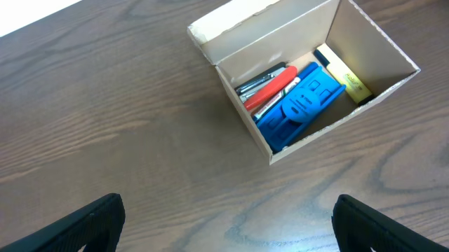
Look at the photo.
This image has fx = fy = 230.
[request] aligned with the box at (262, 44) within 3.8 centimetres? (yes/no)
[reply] no
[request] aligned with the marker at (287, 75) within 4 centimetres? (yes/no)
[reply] no
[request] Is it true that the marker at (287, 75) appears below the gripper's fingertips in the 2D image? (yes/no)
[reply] No.
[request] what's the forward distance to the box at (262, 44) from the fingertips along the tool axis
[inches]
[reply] About 9.6 inches.
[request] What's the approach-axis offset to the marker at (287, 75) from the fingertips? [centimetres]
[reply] Approx. 28.9 centimetres.
